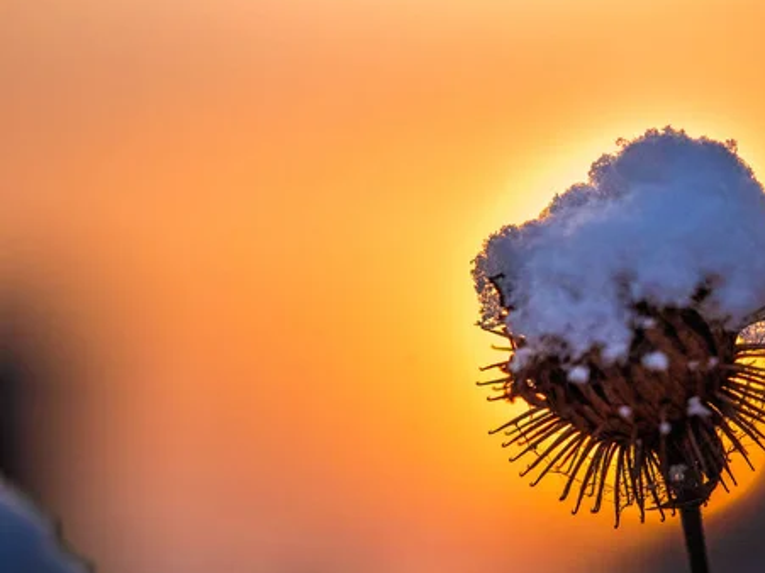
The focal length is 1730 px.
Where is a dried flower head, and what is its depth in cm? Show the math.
Pixel: (647, 326)
Edge pixels: (596, 509), (701, 139)
Apparent size = √((701 - 596)² + (509 - 139)²) = 385 px
Physical size ≈ 3.0 cm
Depth = focal length · physical size / apparent size = 1730 · 3.0 / 385 = 13.5 cm
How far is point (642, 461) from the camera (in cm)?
14.3
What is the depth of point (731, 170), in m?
0.135
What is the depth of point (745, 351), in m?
0.141
